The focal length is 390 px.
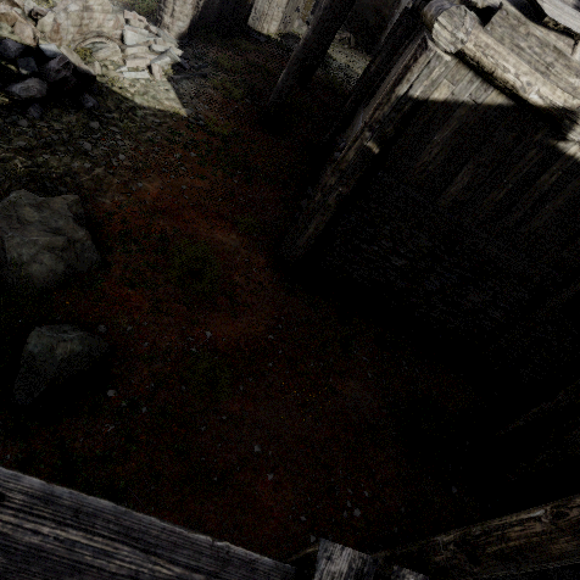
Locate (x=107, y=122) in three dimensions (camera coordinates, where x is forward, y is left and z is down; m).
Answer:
(8.63, 3.97, -3.69)

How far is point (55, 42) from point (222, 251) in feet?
21.9

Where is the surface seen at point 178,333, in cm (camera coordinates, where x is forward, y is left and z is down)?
(641, 177, 67)

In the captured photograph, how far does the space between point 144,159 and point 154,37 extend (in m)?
5.38

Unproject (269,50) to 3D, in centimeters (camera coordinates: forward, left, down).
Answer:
(1629, 84, -1027)

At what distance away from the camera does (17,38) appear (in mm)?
8419

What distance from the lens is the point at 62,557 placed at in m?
0.77

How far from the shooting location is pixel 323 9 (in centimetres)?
942

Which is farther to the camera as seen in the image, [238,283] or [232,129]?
[232,129]

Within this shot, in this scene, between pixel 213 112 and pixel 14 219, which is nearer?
pixel 14 219

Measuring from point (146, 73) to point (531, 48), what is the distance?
9.09 metres

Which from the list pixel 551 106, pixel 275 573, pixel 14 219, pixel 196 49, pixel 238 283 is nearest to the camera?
pixel 275 573

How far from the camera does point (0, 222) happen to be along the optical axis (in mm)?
5936

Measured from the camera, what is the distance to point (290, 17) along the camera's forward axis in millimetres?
19268

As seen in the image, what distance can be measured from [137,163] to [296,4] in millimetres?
16235

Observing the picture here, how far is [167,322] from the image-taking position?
6436 millimetres

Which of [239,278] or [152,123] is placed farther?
[152,123]

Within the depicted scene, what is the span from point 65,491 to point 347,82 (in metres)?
20.3

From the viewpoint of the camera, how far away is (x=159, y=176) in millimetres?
8326

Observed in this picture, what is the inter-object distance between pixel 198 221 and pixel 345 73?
49.4ft

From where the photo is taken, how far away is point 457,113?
611cm

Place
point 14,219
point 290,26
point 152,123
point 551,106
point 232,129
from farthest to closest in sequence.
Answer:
point 290,26 → point 232,129 → point 152,123 → point 14,219 → point 551,106

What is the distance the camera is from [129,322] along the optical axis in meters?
6.18
